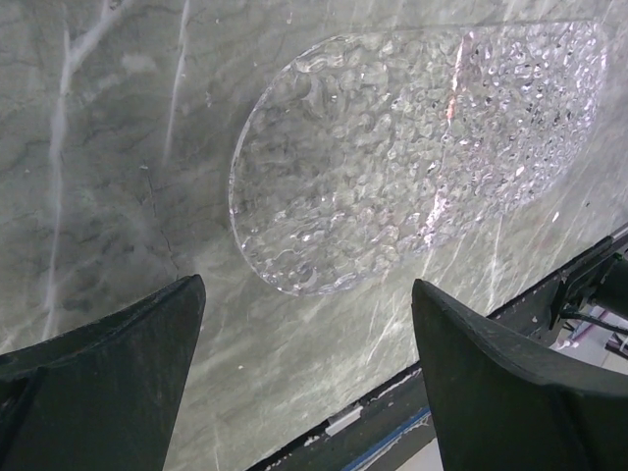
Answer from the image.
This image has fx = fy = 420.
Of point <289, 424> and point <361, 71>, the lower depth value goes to point <361, 71>.
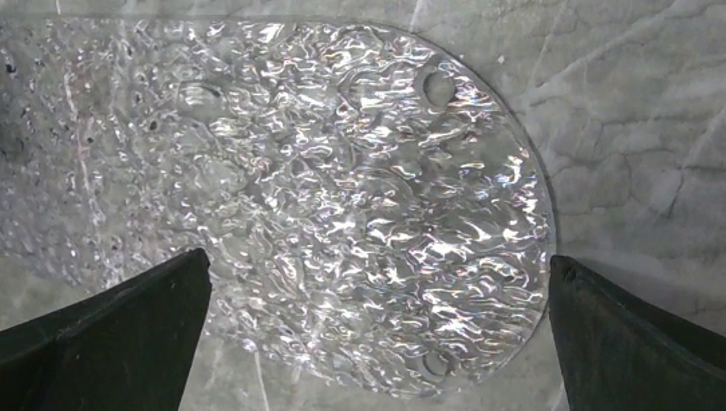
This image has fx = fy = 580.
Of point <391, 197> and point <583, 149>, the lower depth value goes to point <583, 149>.
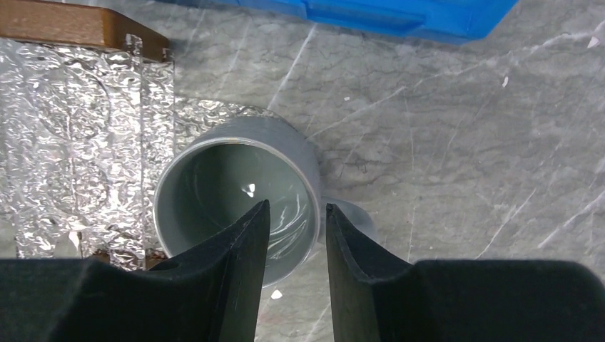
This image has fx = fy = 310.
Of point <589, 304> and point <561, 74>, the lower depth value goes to point <589, 304>.
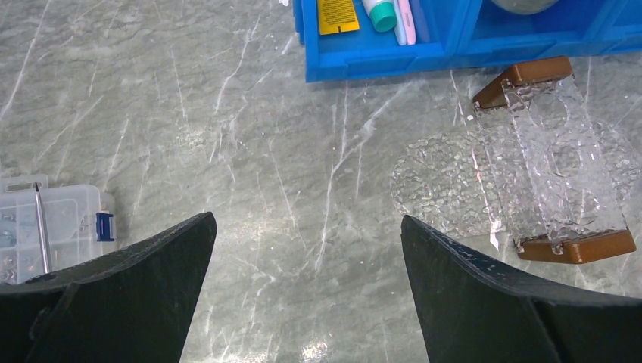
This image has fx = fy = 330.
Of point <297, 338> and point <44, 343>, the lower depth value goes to point <44, 343>.
